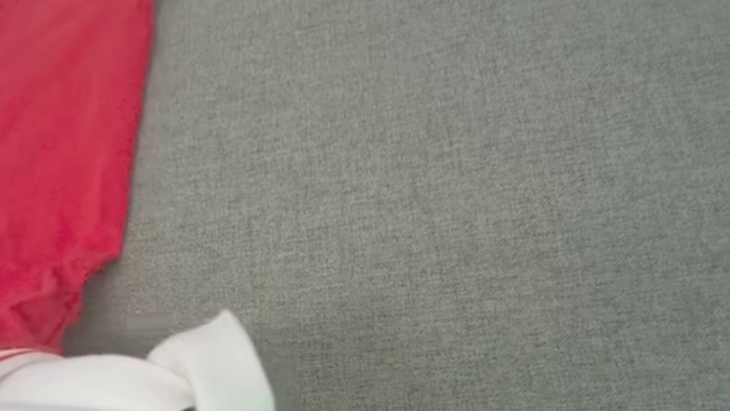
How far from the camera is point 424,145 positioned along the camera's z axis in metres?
0.256

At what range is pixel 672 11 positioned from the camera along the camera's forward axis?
11.03 inches

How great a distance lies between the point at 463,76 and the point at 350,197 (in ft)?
0.216

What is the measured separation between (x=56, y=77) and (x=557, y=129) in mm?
213

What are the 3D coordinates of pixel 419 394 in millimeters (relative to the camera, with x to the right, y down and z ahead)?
(17, 58, 205)

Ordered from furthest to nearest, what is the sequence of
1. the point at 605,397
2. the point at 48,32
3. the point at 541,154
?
the point at 48,32 > the point at 541,154 > the point at 605,397

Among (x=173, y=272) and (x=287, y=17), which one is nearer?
(x=173, y=272)

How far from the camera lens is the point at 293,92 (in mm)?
278

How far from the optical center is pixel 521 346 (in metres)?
0.211

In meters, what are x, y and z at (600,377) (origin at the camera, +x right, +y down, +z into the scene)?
(0.067, 0.050, 0.204)

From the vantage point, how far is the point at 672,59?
267mm

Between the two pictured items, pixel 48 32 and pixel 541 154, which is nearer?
pixel 541 154

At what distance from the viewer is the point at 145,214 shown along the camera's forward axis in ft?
0.824

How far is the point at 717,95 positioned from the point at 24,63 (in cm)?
28.3

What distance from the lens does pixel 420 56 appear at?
0.281 metres

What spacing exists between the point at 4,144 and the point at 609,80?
245 millimetres

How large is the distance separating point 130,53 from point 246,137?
0.076m

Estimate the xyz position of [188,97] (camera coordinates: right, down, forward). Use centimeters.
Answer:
(-7.6, -4.7, 28.5)

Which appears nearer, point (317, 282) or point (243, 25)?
point (317, 282)

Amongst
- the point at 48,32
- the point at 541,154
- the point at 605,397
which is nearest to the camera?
the point at 605,397

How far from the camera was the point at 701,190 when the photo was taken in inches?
9.27

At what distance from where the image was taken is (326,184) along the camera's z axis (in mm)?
250

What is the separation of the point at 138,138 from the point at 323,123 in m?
0.079
